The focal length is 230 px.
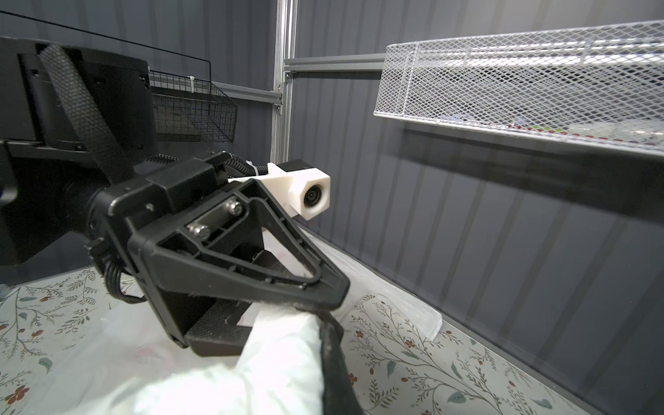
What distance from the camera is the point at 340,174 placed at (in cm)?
67.8

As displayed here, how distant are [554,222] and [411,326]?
0.287m

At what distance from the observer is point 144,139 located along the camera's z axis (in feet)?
0.484

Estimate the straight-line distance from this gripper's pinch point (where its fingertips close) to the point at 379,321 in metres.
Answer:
0.406

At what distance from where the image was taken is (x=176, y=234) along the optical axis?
9.4 centimetres

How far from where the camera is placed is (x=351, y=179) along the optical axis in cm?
65.4

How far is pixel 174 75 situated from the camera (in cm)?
54.6

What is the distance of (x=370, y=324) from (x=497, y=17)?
538 millimetres

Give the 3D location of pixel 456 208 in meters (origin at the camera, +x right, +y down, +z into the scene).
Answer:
(0.271, 0.008, 0.468)

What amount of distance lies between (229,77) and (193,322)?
0.683 meters

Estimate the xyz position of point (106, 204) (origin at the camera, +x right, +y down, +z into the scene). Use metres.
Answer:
(-0.083, 0.000, 0.090)

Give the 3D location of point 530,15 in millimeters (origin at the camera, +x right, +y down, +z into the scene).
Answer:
(317, -266, 352)

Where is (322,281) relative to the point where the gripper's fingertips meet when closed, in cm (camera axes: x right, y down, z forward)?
(-0.1, -2.0, 0.2)

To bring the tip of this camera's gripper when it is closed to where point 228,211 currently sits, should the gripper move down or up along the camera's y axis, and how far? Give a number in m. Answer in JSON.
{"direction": "up", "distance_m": 0.047}

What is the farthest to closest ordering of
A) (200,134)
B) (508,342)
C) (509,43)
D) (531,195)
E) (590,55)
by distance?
1. (200,134)
2. (508,342)
3. (531,195)
4. (509,43)
5. (590,55)

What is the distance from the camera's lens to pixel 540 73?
1.006 feet

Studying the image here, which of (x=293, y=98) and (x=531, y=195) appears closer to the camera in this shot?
(x=531, y=195)

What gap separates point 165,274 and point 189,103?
627 mm

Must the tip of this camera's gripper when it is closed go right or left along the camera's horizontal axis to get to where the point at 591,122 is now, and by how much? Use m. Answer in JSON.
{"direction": "right", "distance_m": 0.322}

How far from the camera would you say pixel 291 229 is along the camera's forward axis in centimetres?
11.3

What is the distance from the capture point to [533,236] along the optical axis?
38.8 centimetres

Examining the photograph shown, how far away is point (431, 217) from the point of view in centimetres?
50.7

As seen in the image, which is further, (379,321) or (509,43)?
(379,321)

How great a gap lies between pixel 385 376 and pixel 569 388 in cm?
31.5

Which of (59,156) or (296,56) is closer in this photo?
(59,156)

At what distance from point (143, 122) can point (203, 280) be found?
0.115m

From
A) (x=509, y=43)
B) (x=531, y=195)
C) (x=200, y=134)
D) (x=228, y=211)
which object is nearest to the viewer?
(x=228, y=211)
